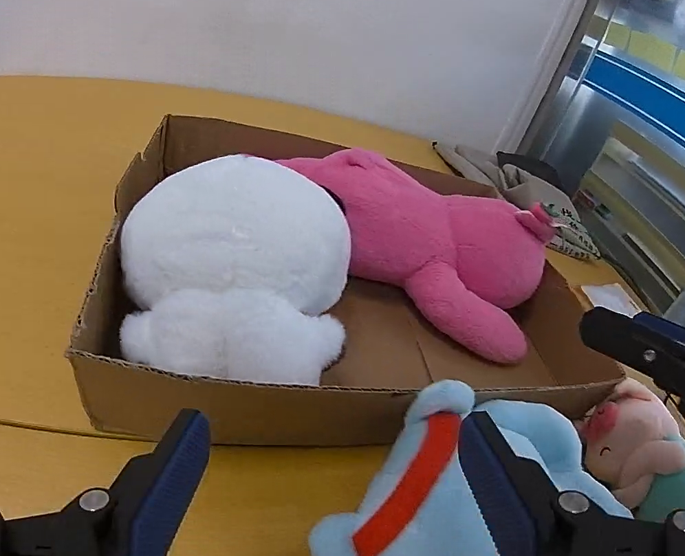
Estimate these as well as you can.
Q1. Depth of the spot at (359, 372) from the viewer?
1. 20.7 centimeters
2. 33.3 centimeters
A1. 2

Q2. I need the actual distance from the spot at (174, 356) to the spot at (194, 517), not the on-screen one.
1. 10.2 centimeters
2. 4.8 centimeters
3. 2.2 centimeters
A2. 1

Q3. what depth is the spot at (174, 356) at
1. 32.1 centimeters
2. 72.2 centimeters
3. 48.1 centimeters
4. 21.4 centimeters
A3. 4

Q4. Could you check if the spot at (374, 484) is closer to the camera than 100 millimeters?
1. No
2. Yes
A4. 1

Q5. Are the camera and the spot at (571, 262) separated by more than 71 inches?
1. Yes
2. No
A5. 2

